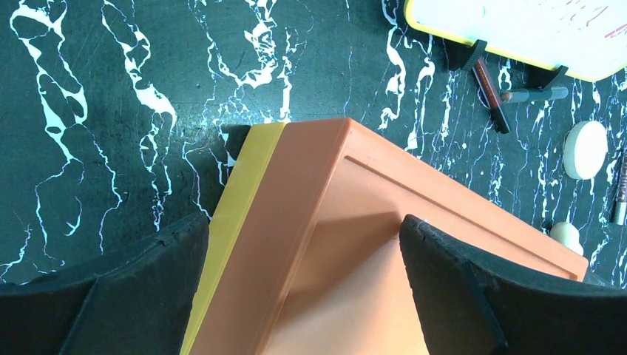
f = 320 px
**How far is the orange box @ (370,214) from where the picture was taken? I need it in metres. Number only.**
0.132

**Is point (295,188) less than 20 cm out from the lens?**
Yes

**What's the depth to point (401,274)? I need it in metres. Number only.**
0.147

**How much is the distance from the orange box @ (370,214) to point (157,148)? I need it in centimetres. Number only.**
17.2

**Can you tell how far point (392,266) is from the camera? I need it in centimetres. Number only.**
14.4

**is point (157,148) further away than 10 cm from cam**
Yes

